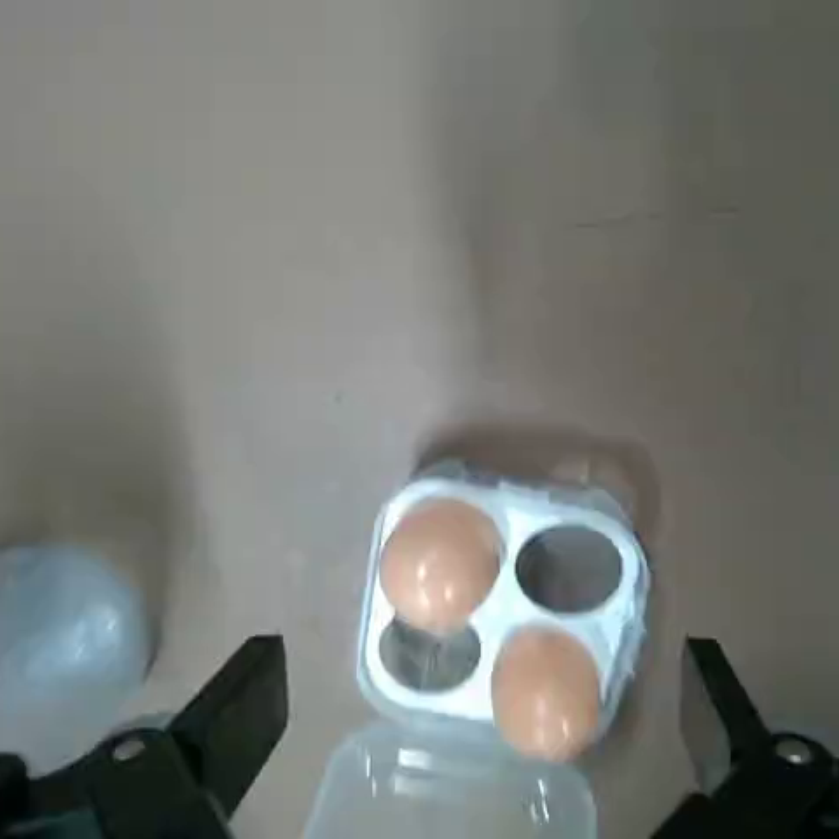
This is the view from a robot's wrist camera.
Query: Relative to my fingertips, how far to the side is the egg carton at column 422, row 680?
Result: 3.6 cm left
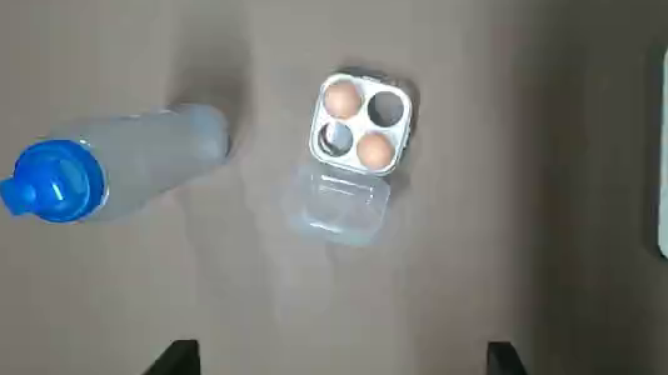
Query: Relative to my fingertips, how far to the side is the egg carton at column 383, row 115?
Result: 1.4 cm right
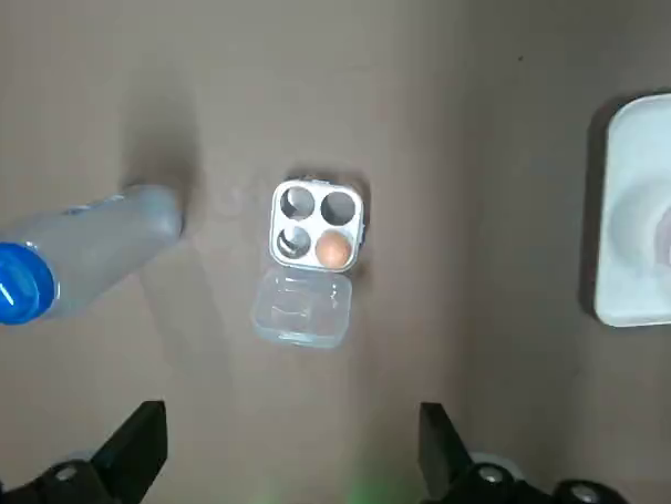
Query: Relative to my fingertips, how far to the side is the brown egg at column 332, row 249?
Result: 1.8 cm right
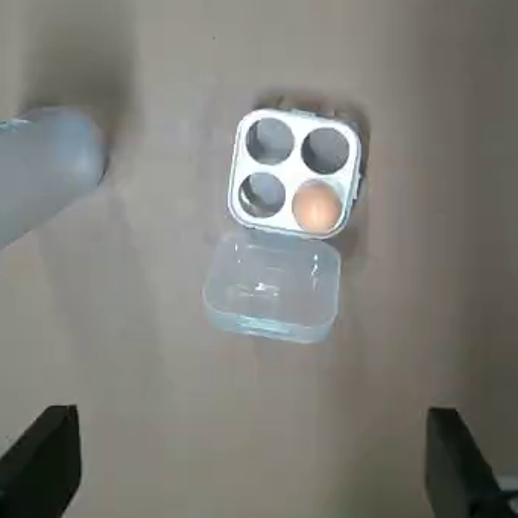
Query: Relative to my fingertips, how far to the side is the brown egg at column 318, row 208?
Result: 2.7 cm right
